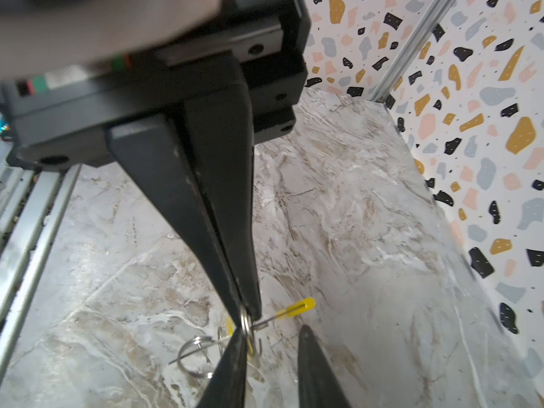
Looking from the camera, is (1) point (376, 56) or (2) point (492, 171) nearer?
(2) point (492, 171)

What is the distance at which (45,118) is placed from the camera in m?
0.068

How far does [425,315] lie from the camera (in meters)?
0.410

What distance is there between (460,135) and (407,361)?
483mm

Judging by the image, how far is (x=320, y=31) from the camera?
2.093 feet

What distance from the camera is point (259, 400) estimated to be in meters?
0.286

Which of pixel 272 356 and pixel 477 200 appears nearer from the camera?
pixel 272 356

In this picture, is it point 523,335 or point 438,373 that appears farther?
point 523,335

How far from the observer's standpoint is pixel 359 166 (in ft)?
1.843

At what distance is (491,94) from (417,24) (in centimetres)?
28.1

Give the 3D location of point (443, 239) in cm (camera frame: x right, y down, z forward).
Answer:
(36.7, 7.0, 51.9)

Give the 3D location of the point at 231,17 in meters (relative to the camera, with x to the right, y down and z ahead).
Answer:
(-0.013, -0.056, 0.077)

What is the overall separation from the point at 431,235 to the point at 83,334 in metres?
0.605

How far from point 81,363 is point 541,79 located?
799 mm

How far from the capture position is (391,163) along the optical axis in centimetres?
60.6

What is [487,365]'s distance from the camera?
0.397 m

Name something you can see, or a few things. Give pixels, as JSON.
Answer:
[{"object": "small silver ring", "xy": [245, 327]}]

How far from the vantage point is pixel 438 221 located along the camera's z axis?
0.546 meters
